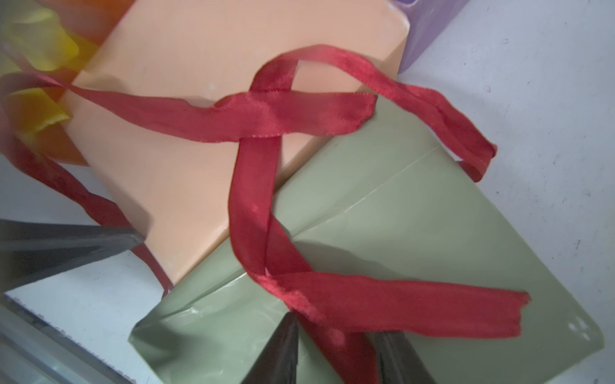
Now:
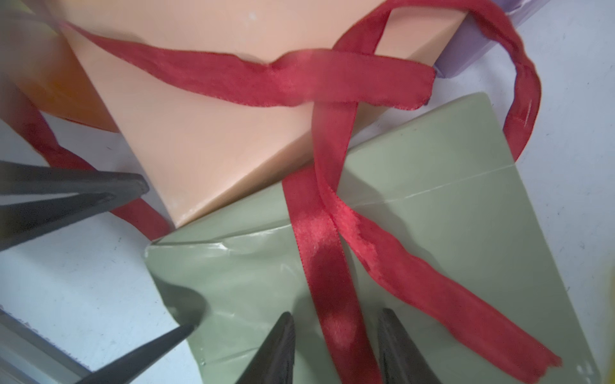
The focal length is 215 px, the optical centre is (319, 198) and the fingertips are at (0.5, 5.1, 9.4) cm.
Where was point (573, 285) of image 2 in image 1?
[583, 239]
